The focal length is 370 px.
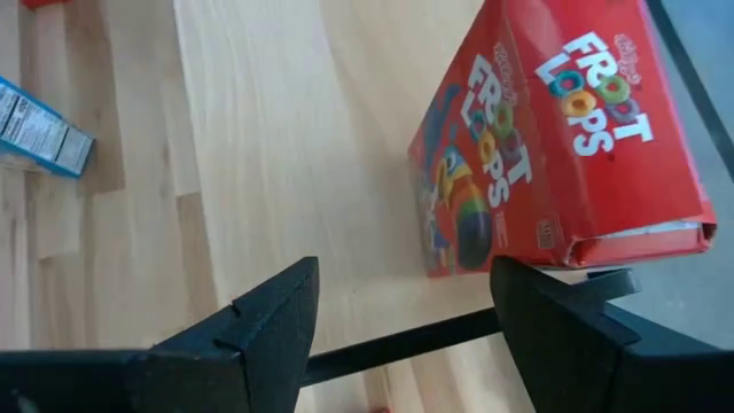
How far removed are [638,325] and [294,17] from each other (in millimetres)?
242

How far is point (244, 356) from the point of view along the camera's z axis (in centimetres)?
6.0

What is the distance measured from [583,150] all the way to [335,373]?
0.16 m

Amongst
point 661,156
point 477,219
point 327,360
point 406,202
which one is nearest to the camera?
point 661,156

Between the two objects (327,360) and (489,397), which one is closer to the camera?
(327,360)

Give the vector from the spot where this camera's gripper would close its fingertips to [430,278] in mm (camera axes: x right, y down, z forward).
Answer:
(20, 19, 90)

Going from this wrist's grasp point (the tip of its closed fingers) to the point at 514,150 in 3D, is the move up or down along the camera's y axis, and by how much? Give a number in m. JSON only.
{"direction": "up", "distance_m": 0.034}

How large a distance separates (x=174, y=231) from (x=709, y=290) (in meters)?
1.64

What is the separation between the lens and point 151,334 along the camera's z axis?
32.2 centimetres

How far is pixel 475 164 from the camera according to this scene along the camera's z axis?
123 millimetres

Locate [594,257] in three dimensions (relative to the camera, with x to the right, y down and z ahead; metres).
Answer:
(0.048, 0.011, 0.081)

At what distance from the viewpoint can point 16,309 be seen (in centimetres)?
32.0

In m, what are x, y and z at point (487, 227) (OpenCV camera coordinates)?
(0.036, 0.006, 0.119)

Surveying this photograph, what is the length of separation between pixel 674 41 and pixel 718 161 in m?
0.52

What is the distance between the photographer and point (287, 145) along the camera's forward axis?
0.702 ft

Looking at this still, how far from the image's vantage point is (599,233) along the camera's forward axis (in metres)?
0.08

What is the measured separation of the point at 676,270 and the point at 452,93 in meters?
1.54

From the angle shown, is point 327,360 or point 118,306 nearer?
point 327,360

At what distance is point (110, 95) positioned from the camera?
37.2 centimetres

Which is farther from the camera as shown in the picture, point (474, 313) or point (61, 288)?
point (61, 288)

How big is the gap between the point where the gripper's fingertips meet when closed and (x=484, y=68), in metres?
0.06

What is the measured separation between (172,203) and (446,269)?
11.44 inches

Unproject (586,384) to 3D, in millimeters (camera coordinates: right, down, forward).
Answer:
(37, 31, 64)

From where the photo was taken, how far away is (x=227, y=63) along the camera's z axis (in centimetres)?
22.5

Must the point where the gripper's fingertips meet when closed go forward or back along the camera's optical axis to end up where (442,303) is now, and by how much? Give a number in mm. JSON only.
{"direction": "forward", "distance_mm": 87}

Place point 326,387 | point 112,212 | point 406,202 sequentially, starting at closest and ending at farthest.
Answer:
point 406,202 → point 326,387 → point 112,212

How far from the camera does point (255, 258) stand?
198 millimetres
